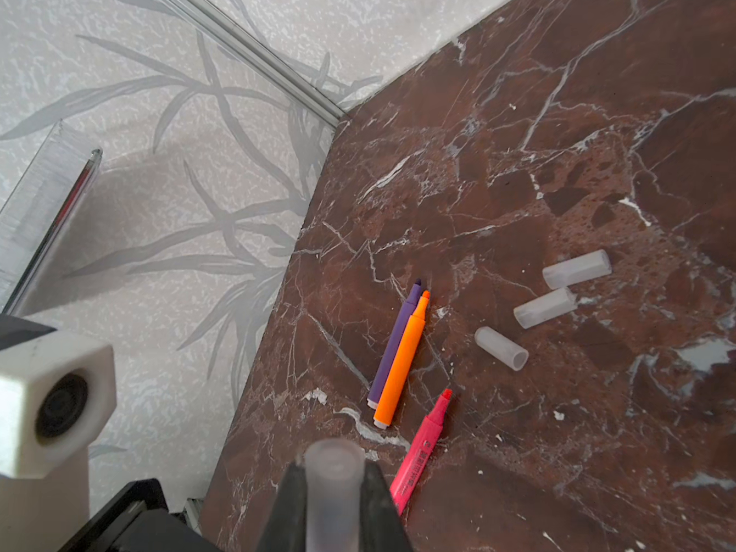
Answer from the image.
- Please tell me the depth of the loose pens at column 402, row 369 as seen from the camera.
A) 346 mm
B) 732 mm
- A)
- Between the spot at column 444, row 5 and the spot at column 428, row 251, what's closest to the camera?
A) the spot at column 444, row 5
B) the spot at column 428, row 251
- B)
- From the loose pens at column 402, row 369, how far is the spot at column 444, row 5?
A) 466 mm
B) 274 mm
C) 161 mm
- A)
